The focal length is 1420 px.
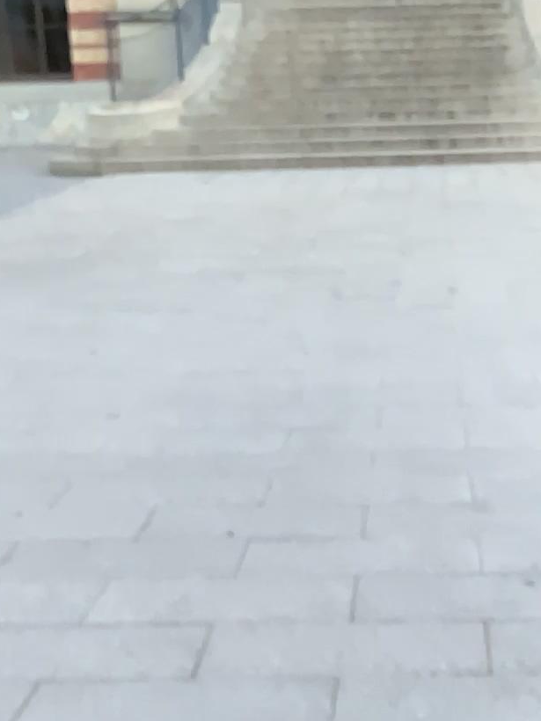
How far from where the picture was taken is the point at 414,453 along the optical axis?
169 inches

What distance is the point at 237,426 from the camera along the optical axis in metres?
4.69

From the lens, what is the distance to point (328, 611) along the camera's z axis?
307 centimetres

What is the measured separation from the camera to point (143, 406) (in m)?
5.00

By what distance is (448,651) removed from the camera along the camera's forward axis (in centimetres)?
282

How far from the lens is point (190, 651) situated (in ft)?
9.47

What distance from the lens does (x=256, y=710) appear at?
102 inches

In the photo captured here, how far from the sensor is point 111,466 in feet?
14.1

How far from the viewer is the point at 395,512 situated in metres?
3.75
